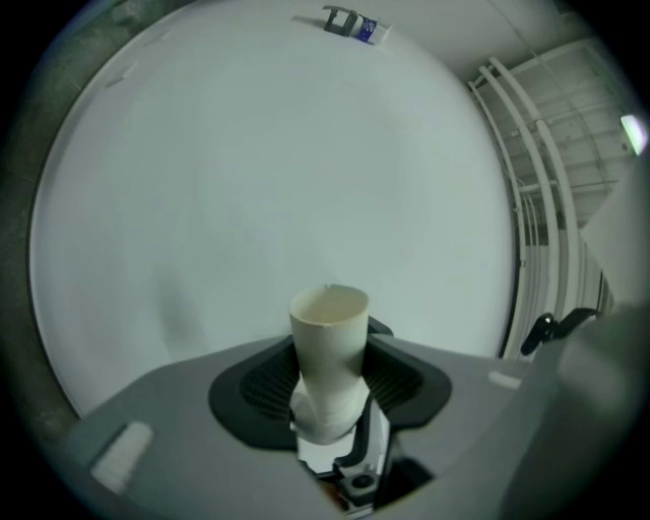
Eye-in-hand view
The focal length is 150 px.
> Is pixel (x=382, y=364) set back farther from the camera than pixel (x=191, y=259)? Answer yes or no.
no
> What distance separates pixel (x=289, y=237) from the camera in inches? Round it.
approx. 8 in
> Would you say the bare cardboard tube at pixel (x=329, y=330) or pixel (x=195, y=168) is farther from the camera?
pixel (x=195, y=168)
> From where this photo was taken, how far away is pixel (x=192, y=261) in inches? Round it.
approx. 7 in
